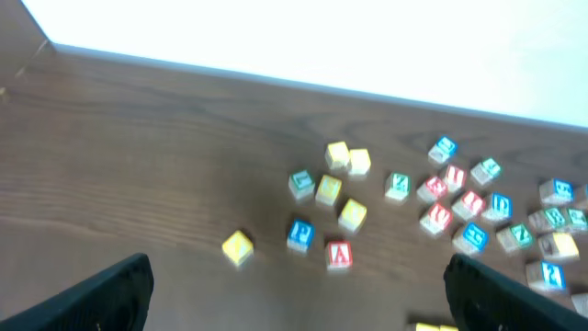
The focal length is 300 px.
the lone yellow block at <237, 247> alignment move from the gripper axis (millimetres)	left: 76, down: 195
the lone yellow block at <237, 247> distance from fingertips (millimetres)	312
